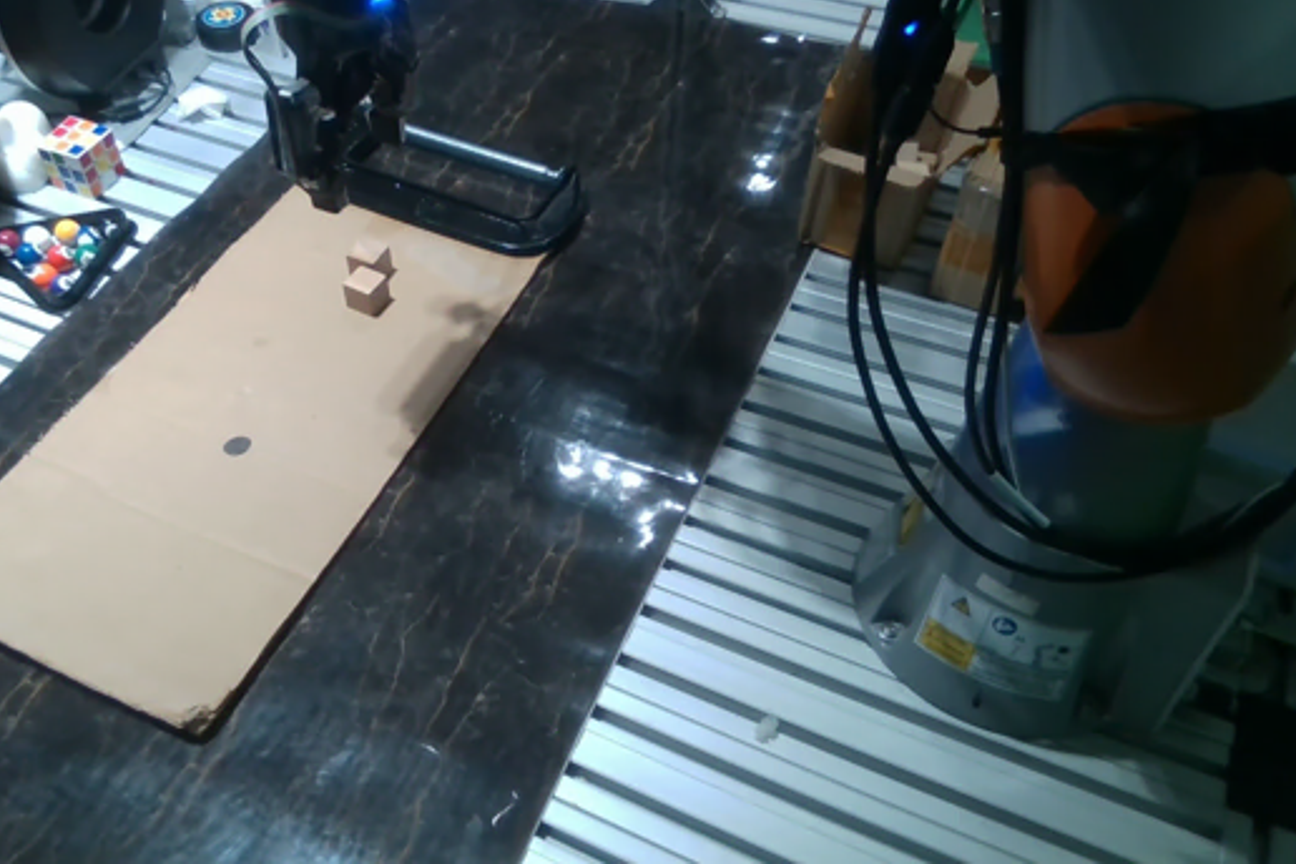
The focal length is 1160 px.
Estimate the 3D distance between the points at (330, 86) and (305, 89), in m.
0.02
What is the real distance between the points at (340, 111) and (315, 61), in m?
0.04
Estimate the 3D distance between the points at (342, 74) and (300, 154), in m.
0.06
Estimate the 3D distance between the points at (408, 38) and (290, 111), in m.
0.13
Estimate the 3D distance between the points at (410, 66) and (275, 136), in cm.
13.7
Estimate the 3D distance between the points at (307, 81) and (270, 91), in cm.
2.6
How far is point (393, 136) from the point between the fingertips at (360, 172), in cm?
4.3
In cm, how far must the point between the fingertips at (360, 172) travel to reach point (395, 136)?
4.3
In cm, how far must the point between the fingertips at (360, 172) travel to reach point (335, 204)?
4.8
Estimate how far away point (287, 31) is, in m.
0.73
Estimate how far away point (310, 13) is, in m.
0.71
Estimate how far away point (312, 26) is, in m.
0.71
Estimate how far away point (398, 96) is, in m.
0.84
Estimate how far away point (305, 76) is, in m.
0.75
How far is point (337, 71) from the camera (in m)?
0.76
